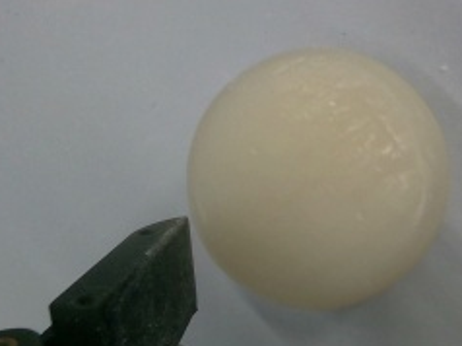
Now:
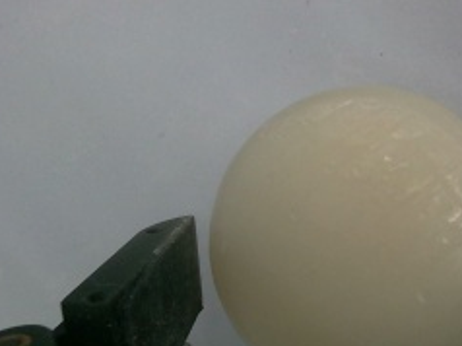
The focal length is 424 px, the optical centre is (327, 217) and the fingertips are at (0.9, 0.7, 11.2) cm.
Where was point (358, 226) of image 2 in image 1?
[307, 158]
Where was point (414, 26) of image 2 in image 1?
[373, 9]
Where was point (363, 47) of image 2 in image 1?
[329, 28]
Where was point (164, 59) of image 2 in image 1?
[157, 41]
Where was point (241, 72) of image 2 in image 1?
[223, 51]
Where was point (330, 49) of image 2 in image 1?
[300, 30]
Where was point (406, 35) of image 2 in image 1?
[366, 18]
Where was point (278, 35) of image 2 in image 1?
[255, 19]
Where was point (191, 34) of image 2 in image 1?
[180, 19]
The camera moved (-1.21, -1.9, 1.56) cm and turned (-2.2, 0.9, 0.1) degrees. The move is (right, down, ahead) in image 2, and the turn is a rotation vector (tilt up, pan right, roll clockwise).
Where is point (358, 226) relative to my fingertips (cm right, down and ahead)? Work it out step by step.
Match in image 1: (307, 158)
Lens distortion: small
Corrected for the turn = (307, 158) rotated by (2.2, -0.9, -0.1) degrees = (300, 141)
Disparity in y = 141 − 226 = -85 px
Pixels from centre = 141 − 217 = -76 px
Depth = (focal length × move down − pixels from centre × move ahead) / disparity = (424 × (-1.9) − (-76) × 1.56) / (-85) = (-805.6 − (-118.56)) / (-85) = -687.04 / (-85) = 8.1 cm
Right of the camera = (x − centre x) × depth / focal length = (358 − 327) × 8.1 / 424 = 0.6 cm
Down from the camera = (y − centre y) × depth / focal length = (226 − 217) × 8.1 / 424 = 0.2 cm
Offset = (right, down, depth) − fingertips = (0.6, 0.2, 8.1) − (0.9, 0.7, 11.2) = (-0.3, -0.5, -3.1) cm
If I closed now, would that point be between the fingertips? maybe
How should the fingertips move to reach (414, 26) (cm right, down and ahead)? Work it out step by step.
Match in image 1: (373, 9)
Lens distortion: small
Corrected for the turn = (373, 9) rotated by (2.2, -0.9, -0.1) degrees = (367, -11)
Disparity in x = 367 − 414 = -47 px
Pixels from centre = 367 − 327 = 40 px
Depth = (focal length × move right − pixels from centre × move ahead) / disparity = (424 × (-1.21) − 40 × 1.56) / (-47) = (-513.04 − 62.4) / (-47) = -575.44 / (-47) = 12.2 cm
Right of the camera = (x − centre x) × depth / focal length = (414 − 327) × 12.2 / 424 = 2.5 cm
Down from the camera = (y − centre y) × depth / focal length = (26 − 217) × 12.2 / 424 = -5.5 cm
Offset = (right, down, depth) − fingertips = (2.5, -5.5, 12.2) − (0.9, 0.7, 11.2) = (1.6, -6.2, 1.0) cm
If I closed now, would that point be between the fingertips? no
